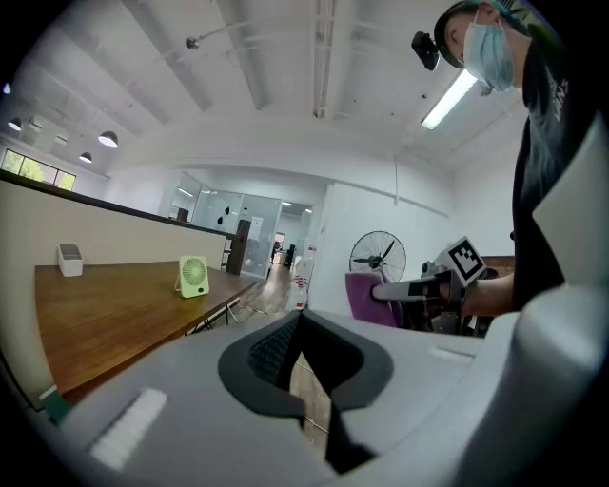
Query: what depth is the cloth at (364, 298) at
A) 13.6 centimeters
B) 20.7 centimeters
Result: B
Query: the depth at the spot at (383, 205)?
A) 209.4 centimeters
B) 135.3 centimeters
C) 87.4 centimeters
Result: A
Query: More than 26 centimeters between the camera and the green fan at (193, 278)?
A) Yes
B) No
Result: A
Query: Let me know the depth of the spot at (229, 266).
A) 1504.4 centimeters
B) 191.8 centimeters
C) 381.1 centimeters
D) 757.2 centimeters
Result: B
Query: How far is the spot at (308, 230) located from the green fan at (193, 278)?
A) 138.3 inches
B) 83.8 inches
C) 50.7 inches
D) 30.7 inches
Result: A
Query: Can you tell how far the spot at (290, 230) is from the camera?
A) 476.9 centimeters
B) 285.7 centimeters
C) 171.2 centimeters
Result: A
